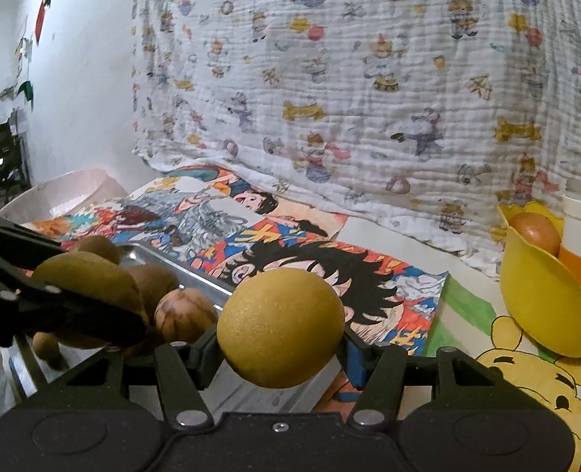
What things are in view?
Gripper, round fruit-like objects, tray, cartoon prints, yellow container, patterned cloth.
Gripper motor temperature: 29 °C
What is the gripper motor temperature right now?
The gripper motor temperature is 29 °C.
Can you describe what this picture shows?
A black gripper holds a round yellow-orange object above a table with colorful cartoon prints, a tray of brownish round objects and a yellow container, in front of a patterned cloth.
Find the real distance, not the image one, between the point located at (x=281, y=327) and the point located at (x=84, y=279).
approximately 96 mm
From this vantage point, how far off is the point located at (x=281, y=327)?
approximately 108 mm
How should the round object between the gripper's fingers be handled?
Gently, with a steady, light grip.
does the point located at (x=84, y=279) sit further than 70 mm away from the lens
Write 1 for yes and 0 for no.
1
Find the depth of pixel (x=278, y=164).
approximately 495 mm
